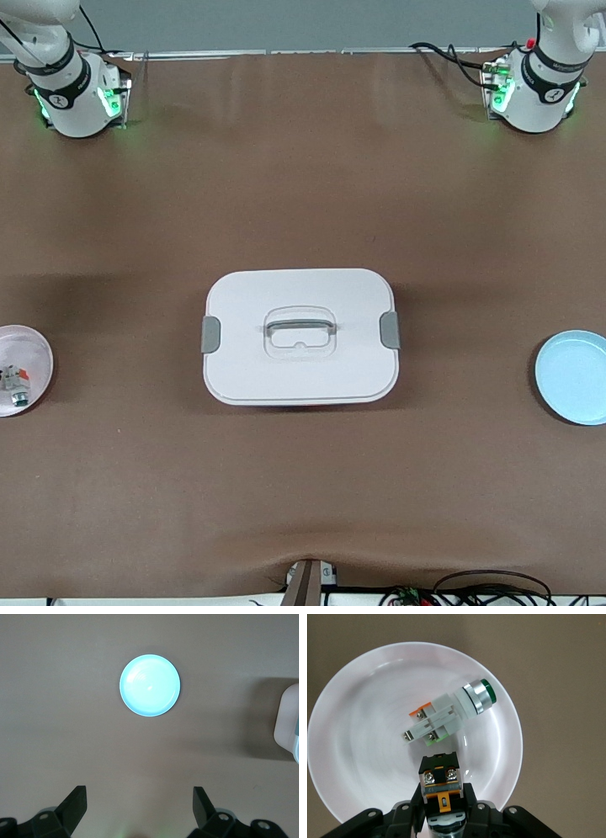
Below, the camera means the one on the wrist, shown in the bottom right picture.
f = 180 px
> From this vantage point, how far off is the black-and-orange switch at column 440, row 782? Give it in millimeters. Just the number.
123
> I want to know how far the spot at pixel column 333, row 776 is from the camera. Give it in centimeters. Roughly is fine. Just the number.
16
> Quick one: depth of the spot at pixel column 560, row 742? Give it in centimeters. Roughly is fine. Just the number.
18
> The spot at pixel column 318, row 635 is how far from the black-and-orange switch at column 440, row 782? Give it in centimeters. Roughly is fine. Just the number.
16
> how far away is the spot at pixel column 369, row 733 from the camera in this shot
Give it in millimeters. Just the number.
167
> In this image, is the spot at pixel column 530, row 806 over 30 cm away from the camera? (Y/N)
N
